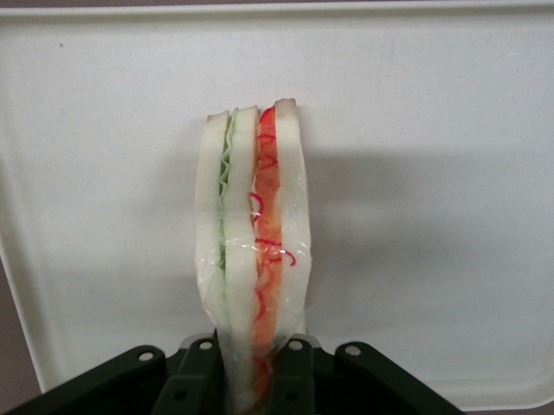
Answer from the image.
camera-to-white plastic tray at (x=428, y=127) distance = 7.6 inches.
